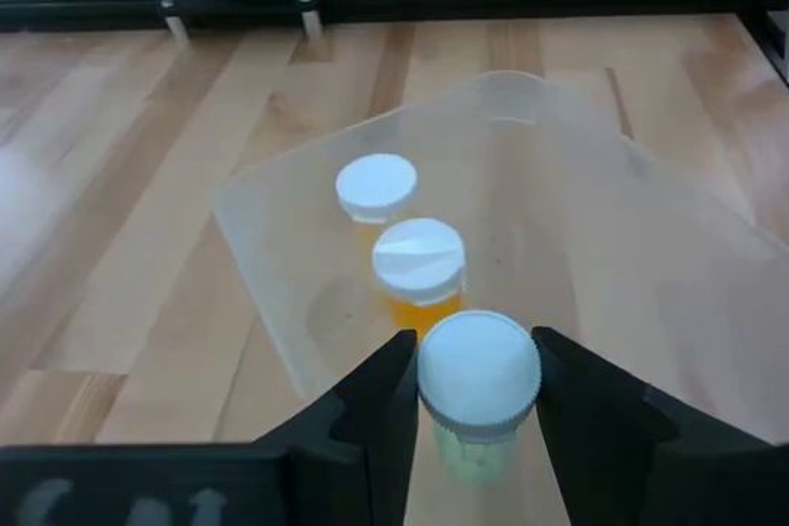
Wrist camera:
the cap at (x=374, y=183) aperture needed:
25mm
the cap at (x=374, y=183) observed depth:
151mm
